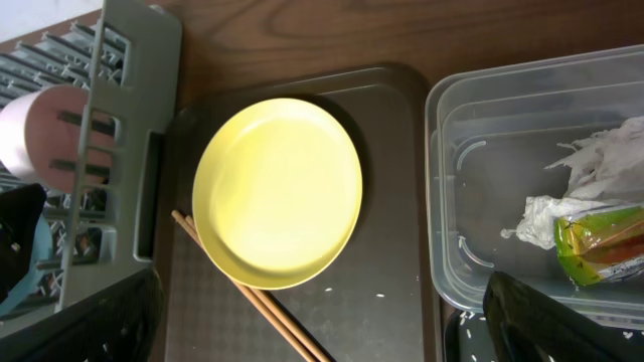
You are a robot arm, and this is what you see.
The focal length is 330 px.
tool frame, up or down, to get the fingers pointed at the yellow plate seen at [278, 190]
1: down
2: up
1: down
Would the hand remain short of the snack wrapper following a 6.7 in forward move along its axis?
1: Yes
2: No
2: No
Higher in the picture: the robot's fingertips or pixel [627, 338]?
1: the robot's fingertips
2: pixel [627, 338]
1: the robot's fingertips
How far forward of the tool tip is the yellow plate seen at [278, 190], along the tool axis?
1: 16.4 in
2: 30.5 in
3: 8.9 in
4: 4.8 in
3: 8.9 in
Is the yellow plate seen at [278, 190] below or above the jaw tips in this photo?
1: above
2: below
1: above
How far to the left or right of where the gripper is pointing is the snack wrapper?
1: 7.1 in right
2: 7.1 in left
1: 7.1 in right
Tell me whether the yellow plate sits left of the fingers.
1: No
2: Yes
2: Yes
